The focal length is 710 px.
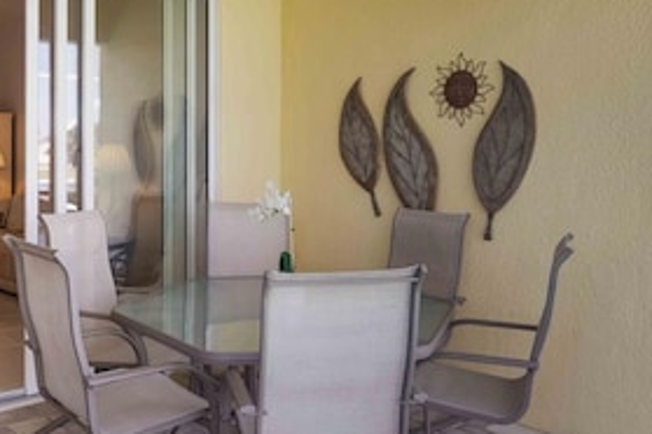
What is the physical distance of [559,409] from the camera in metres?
3.46

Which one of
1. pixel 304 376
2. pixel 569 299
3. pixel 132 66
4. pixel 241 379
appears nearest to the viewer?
pixel 304 376

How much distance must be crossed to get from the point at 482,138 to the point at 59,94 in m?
2.22

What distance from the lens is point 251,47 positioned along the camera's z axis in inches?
177

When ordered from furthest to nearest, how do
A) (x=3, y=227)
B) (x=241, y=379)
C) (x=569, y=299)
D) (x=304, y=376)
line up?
(x=3, y=227)
(x=569, y=299)
(x=241, y=379)
(x=304, y=376)

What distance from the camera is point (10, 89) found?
24.4 ft

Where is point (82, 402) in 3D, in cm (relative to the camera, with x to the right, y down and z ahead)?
(-77, 58, 224)

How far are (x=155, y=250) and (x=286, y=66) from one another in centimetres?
147

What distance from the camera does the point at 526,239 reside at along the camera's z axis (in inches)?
139

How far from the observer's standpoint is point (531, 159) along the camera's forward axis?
3470 millimetres

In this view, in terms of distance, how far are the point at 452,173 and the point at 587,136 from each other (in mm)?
737

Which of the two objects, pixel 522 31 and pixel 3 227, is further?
pixel 3 227

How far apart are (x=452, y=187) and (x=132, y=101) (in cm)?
189

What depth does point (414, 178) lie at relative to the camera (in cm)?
392

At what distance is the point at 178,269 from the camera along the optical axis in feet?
14.5

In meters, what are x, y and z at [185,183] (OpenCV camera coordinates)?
(-0.88, -0.22, 4.36)

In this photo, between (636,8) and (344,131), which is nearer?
(636,8)

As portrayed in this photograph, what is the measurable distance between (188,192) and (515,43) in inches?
82.7

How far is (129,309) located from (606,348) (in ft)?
6.80

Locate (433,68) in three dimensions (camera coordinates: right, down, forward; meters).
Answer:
(0.57, -0.81, 3.84)

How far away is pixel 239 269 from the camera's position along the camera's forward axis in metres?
3.82

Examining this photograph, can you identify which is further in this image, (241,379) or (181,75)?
(181,75)

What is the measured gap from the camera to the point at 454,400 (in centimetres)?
272
